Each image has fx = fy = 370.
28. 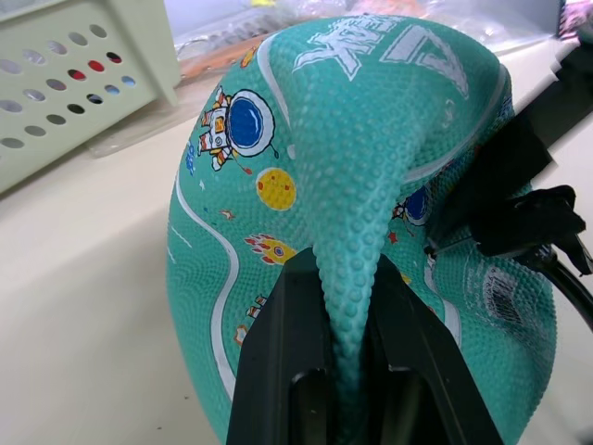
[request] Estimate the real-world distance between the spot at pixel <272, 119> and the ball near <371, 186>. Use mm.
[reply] Estimated: 52 millimetres.
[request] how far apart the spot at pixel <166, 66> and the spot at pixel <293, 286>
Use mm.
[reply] Roughly 344 millimetres in a straight line.
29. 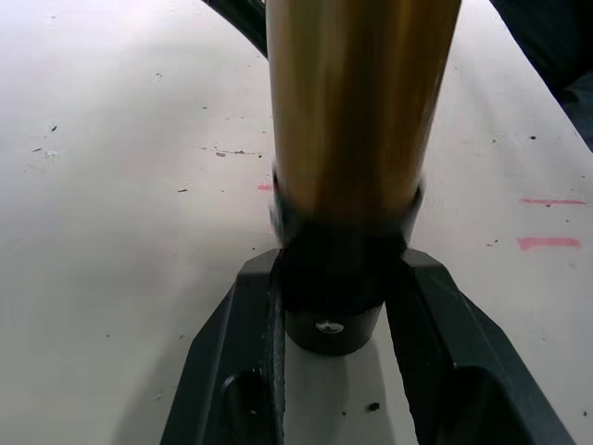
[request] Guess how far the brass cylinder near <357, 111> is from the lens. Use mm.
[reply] That's 57 millimetres.
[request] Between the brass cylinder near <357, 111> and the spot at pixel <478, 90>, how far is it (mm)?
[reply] It's about 176 millimetres.
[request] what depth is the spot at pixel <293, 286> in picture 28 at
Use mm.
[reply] 67 millimetres or so.
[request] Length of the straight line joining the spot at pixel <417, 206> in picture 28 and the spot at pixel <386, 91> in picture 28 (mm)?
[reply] That's roughly 76 millimetres.
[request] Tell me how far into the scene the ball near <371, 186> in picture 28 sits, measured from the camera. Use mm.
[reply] It's 66 millimetres away.
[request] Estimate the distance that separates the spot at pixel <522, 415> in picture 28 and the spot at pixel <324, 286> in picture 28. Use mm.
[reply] Around 107 millimetres.
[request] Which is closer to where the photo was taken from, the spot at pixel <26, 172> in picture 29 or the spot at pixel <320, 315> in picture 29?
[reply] The closer one is the spot at pixel <320, 315> in picture 29.
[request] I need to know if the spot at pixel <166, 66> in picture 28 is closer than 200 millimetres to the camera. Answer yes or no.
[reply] no
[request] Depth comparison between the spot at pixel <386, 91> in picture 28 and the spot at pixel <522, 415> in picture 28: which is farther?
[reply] the spot at pixel <522, 415> in picture 28
